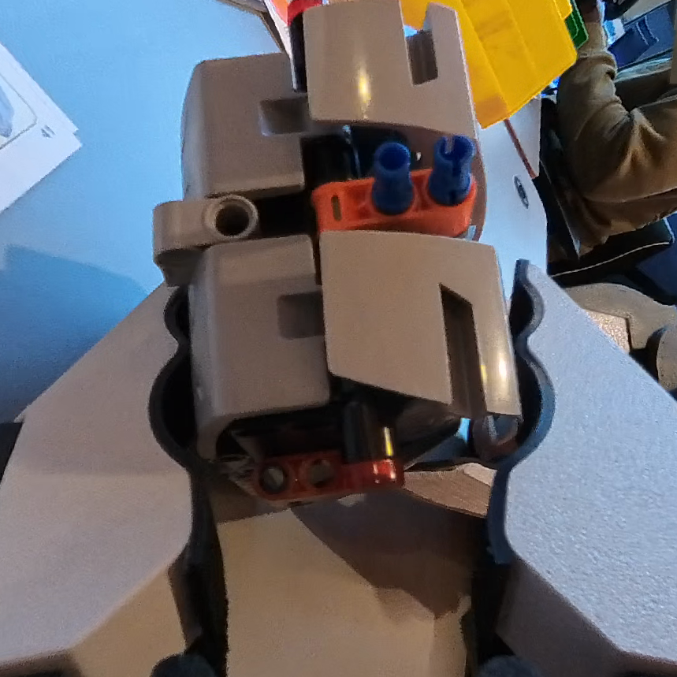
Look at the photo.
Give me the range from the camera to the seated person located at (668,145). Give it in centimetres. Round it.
96
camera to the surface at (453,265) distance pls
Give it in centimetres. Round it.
8
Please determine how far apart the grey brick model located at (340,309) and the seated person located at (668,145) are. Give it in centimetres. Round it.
107
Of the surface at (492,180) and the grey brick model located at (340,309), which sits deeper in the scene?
surface at (492,180)
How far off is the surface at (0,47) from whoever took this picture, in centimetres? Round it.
16
